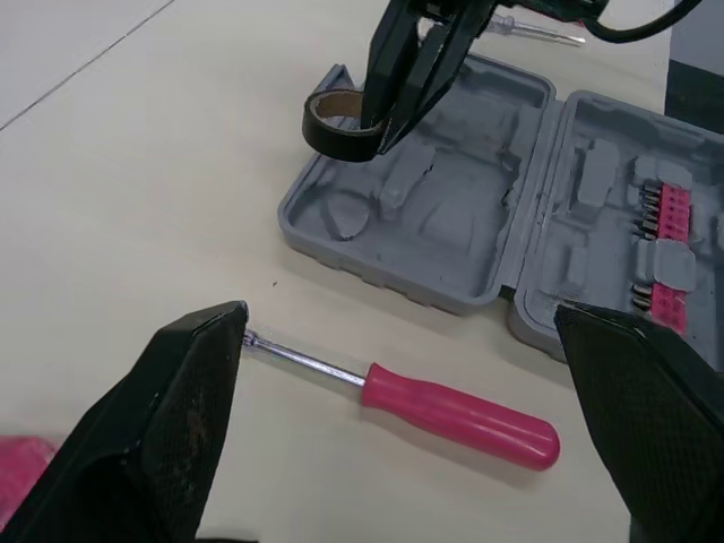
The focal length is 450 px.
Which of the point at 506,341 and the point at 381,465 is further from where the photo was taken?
the point at 506,341

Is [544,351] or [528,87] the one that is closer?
[544,351]

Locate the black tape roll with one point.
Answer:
[339,123]

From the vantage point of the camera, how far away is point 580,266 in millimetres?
237

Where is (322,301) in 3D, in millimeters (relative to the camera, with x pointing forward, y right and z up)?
(223, -21, -15)

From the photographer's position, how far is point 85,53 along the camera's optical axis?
0.31m

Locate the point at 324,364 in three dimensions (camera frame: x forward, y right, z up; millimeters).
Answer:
(204, -19, -43)

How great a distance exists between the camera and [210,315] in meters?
0.09

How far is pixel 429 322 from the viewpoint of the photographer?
0.730ft

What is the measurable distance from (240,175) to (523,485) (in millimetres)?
217

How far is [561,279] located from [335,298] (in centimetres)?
12.0

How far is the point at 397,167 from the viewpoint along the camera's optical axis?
10.18 inches

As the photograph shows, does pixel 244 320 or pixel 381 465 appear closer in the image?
pixel 244 320

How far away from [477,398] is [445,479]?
3.7 centimetres

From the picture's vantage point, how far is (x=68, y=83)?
291 millimetres

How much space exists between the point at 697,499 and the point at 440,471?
0.461 ft

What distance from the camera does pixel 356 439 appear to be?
0.631 ft

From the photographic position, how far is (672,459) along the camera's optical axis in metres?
0.06
